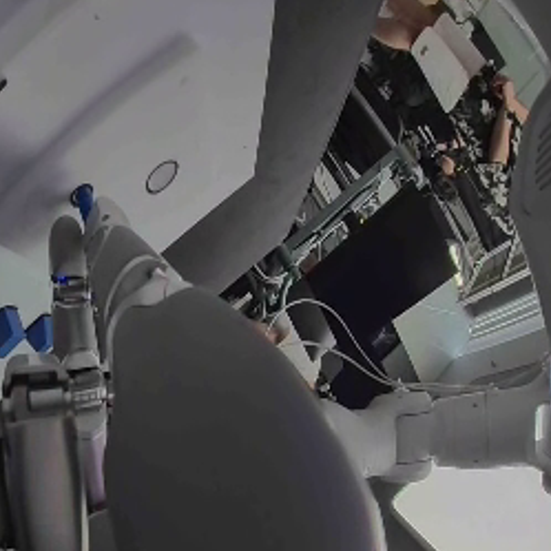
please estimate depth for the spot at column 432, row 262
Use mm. About 1256 mm from the camera.
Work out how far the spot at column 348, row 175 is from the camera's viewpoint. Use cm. Estimated at 158 cm.
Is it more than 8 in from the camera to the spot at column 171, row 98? no
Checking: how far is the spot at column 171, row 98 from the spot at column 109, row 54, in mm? It's about 41 mm.
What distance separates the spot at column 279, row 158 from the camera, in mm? Maybe 309 mm.
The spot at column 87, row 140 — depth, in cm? That's 10 cm.
